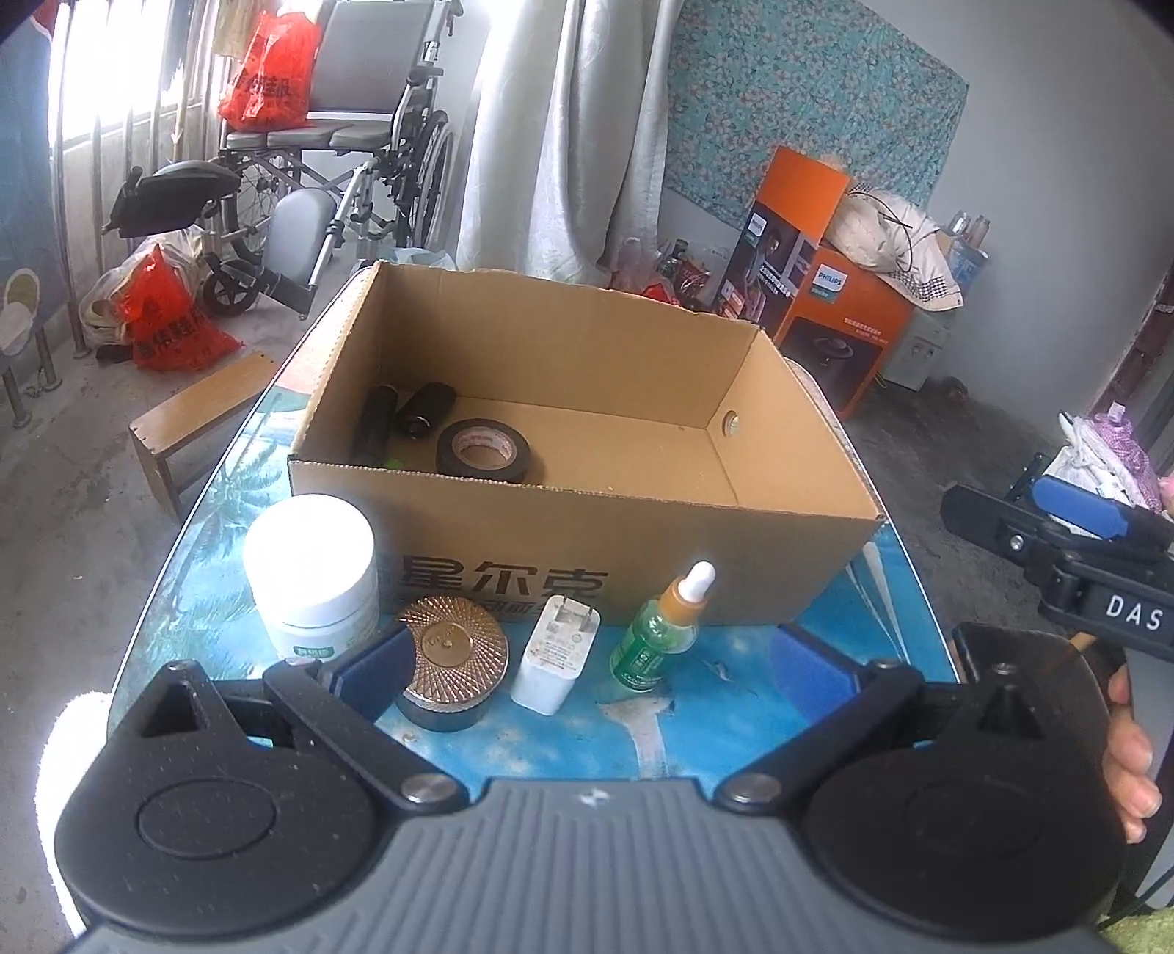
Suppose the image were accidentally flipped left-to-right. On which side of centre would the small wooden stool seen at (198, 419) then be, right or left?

right

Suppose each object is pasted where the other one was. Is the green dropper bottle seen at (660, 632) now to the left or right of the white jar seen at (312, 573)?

left

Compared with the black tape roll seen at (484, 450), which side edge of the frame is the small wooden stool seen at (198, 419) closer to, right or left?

left

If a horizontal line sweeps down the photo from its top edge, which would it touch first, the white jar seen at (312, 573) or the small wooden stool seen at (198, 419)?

the small wooden stool

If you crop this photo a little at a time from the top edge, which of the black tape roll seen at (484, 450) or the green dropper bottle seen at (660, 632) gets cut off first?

the black tape roll

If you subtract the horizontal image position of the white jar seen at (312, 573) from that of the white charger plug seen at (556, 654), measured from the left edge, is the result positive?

yes

